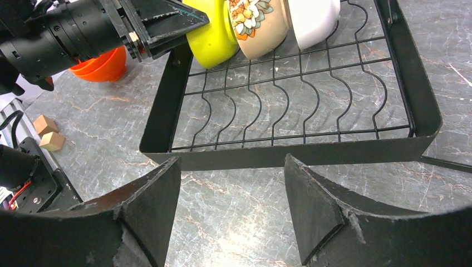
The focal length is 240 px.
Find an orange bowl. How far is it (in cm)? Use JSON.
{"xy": [101, 69], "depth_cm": 43.4}
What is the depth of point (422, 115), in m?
0.224
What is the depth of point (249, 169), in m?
0.294
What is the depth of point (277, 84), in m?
0.342
